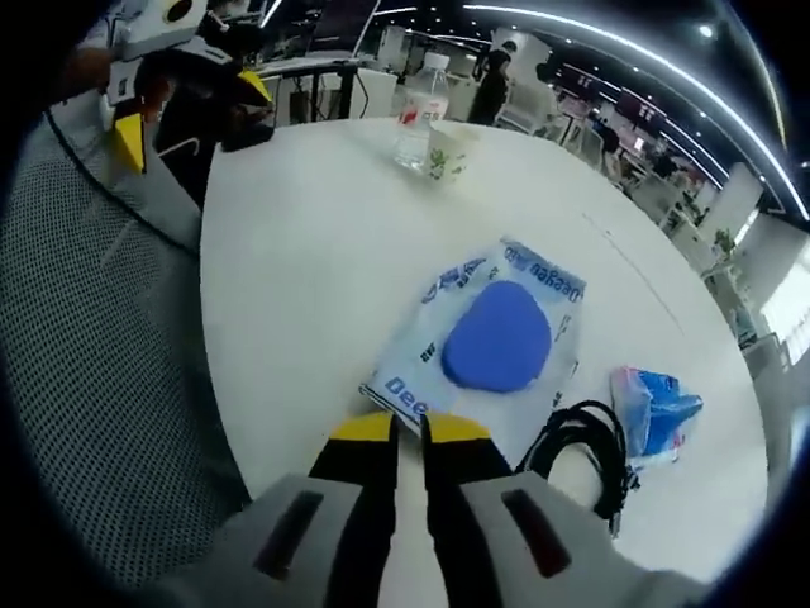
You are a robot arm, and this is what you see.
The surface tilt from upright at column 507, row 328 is 89°.
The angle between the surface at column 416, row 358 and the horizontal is 11°.
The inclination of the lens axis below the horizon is 52°.
